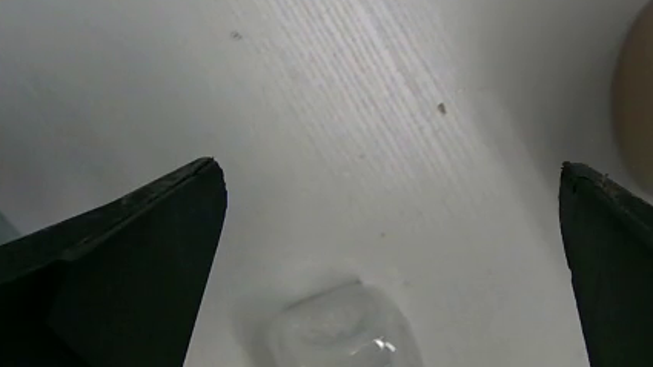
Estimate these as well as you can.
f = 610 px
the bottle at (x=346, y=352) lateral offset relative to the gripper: left by 1.2 in
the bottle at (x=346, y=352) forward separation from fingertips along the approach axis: 1.0 in
